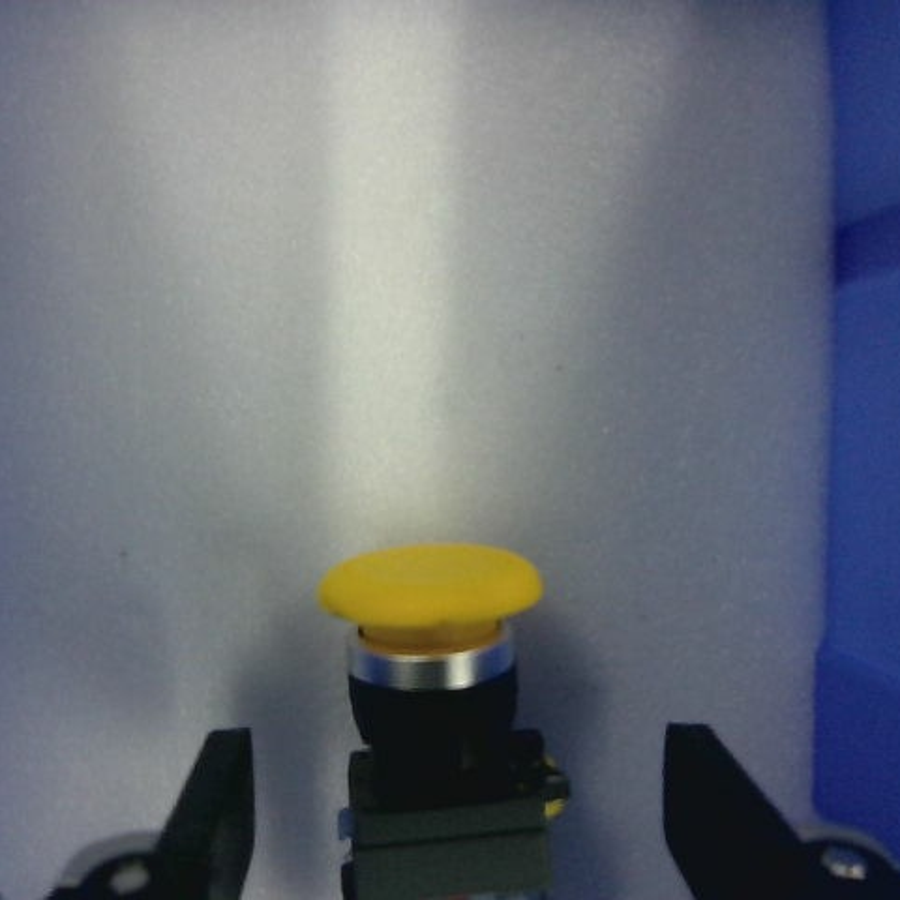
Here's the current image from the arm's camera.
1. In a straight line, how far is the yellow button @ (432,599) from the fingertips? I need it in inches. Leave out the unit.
1.4
